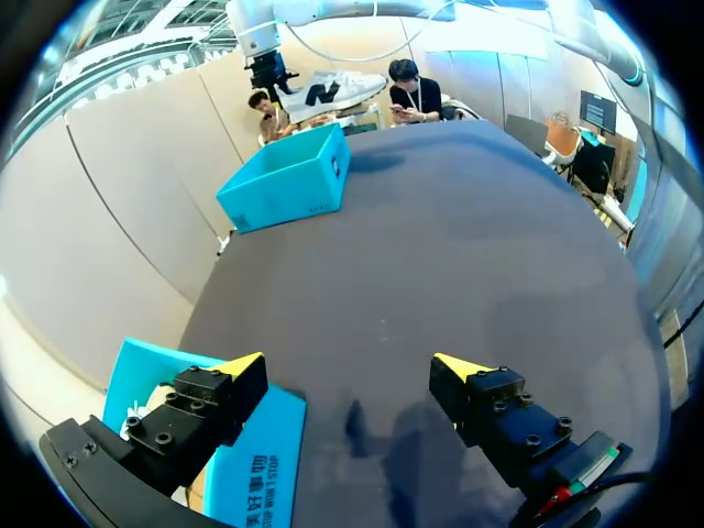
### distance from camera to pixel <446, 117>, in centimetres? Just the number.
134

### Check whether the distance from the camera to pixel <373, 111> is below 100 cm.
Nope

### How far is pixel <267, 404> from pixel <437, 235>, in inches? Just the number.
14

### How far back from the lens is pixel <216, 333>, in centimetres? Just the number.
39

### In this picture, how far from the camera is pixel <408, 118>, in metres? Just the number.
1.22

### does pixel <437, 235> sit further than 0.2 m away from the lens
Yep

